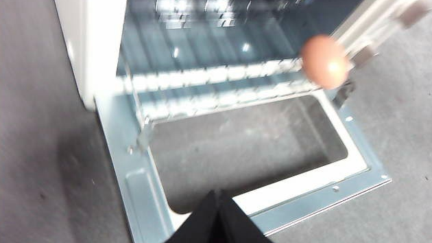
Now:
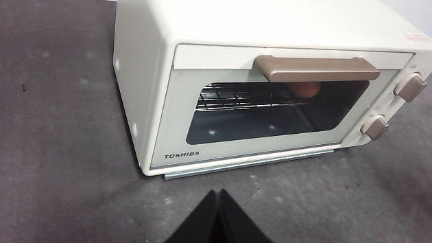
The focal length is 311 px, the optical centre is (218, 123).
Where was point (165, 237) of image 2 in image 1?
[116, 178]
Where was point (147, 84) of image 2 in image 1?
out of view
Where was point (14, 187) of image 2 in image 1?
out of view
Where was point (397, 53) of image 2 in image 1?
out of view
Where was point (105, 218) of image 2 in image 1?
[41, 157]
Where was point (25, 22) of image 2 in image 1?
out of view
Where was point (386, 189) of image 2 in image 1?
[360, 122]
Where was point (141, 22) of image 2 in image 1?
out of view
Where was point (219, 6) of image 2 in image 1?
out of view
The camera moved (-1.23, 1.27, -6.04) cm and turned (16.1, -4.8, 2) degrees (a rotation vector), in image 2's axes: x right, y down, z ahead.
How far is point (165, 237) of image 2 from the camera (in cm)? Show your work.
Same point in image 1: (116, 178)
Lens distortion: small
With the camera's turn undone = (116, 178) rotated by (-16.1, 4.8, -2) degrees = (140, 276)
Parallax in y = 276 − 237 = 39 px
Pixels from centre = 276 − 123 = 153 px
Depth = (focal length × move down − pixels from centre × move ahead) ÷ parallax = (311 × 1.27 − 153 × (-6.04)) ÷ 39 = (394.97 − (-924.12)) ÷ 39 = 1319.09 ÷ 39 = 33.8 cm
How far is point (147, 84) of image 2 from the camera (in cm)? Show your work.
Same point in image 1: out of view, so can't triangulate
Estimated depth ≈ 28.8 cm
